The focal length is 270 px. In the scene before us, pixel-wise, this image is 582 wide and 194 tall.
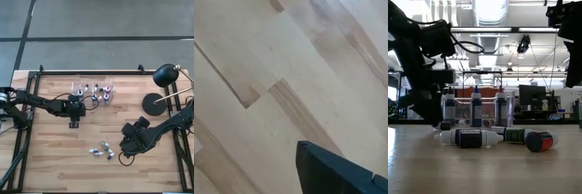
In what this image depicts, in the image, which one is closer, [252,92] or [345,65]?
[252,92]

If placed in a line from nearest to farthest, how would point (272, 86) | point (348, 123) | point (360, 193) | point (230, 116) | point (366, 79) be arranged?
point (360, 193), point (230, 116), point (272, 86), point (348, 123), point (366, 79)

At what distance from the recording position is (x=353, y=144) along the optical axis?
0.821 ft

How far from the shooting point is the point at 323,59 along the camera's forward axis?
254 millimetres

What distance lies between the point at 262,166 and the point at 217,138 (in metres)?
0.04

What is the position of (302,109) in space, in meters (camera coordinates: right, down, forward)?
(0.009, 0.010, 0.232)

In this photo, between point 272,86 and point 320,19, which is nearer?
point 272,86

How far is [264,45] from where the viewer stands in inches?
8.93

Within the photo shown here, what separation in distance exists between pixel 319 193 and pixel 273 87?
14.0cm

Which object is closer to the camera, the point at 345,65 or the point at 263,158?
the point at 263,158

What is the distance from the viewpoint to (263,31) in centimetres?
23.0

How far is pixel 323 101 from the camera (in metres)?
0.24

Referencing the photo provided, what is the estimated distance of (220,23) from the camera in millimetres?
211

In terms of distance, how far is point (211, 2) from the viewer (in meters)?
0.21

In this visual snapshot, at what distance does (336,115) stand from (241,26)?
11.0cm

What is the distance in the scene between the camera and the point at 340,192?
7.8cm

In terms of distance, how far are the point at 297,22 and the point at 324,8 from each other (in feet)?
0.12

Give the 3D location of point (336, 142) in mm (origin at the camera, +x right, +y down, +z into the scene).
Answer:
(37, 38, 242)

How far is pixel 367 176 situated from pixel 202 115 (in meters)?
0.14

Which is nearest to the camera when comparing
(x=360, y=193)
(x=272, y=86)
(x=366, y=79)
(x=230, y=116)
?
(x=360, y=193)

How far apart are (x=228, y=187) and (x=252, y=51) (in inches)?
4.23

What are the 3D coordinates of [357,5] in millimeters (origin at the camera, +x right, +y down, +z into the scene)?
(62, -88, 288)

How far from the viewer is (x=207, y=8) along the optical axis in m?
0.21
